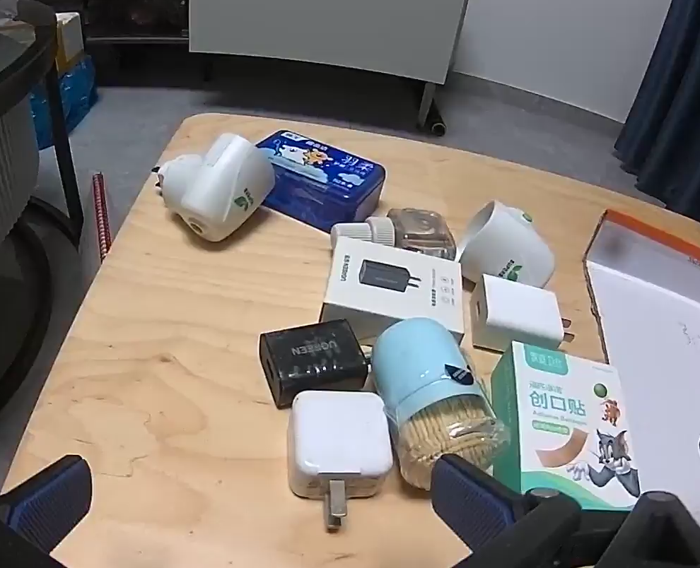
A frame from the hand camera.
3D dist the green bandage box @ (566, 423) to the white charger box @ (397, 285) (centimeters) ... 11.4
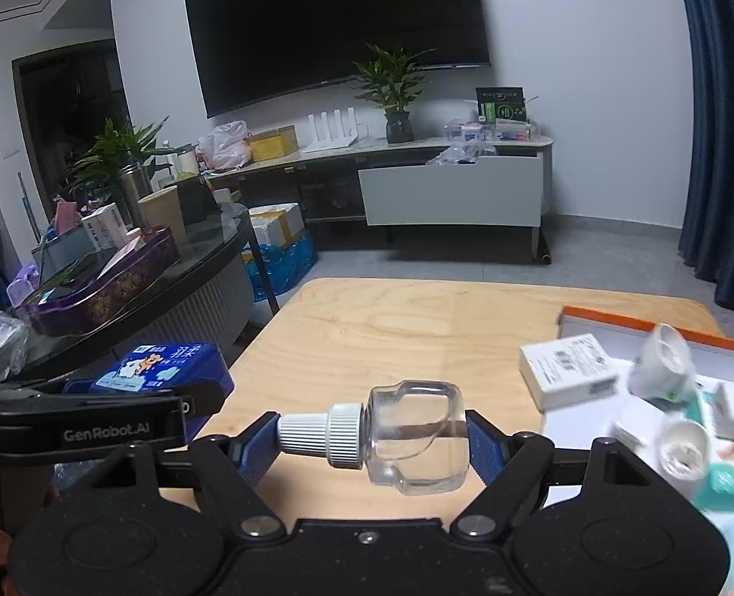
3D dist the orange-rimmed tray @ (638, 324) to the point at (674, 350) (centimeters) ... 5.1
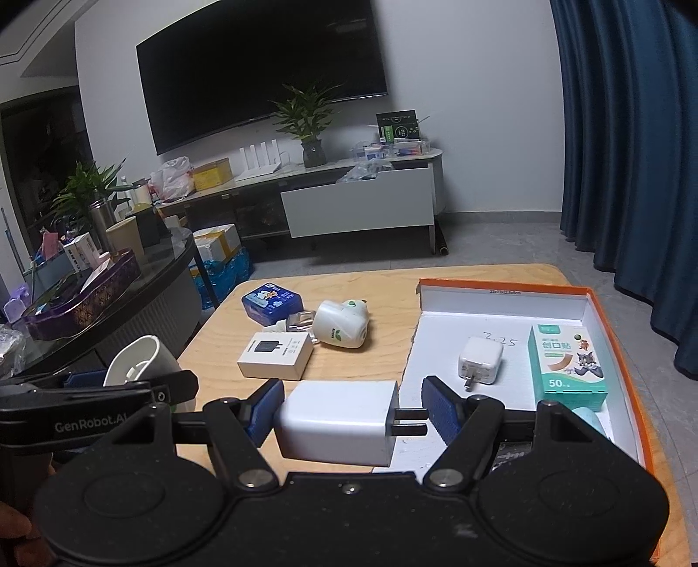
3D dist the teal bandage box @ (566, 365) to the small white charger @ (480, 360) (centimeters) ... 8.8
